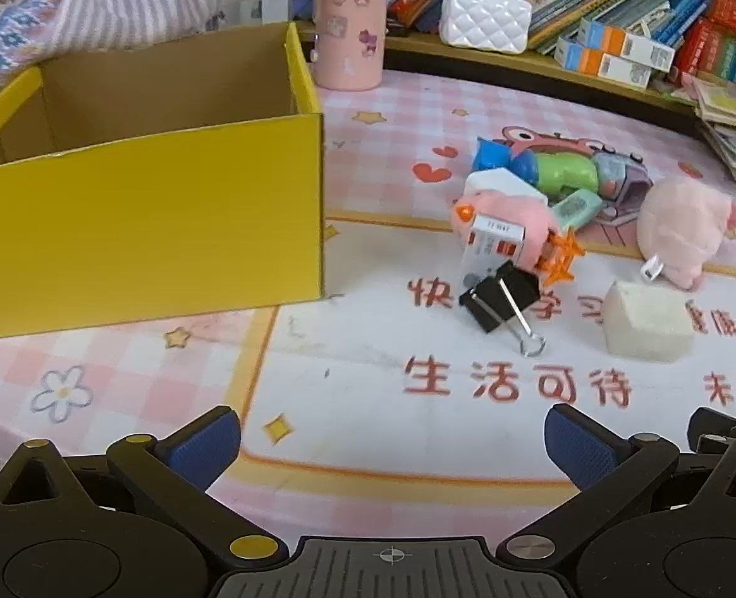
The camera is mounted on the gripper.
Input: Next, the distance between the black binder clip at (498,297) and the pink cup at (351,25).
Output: 0.383 metres
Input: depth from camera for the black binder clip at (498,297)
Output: 0.252 metres
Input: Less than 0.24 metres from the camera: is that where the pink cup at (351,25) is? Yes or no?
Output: no
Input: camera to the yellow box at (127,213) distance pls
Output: 0.204 metres
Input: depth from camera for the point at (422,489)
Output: 0.200 metres
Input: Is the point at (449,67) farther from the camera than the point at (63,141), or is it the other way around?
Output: the point at (449,67)
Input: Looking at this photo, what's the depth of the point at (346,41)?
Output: 0.479 metres
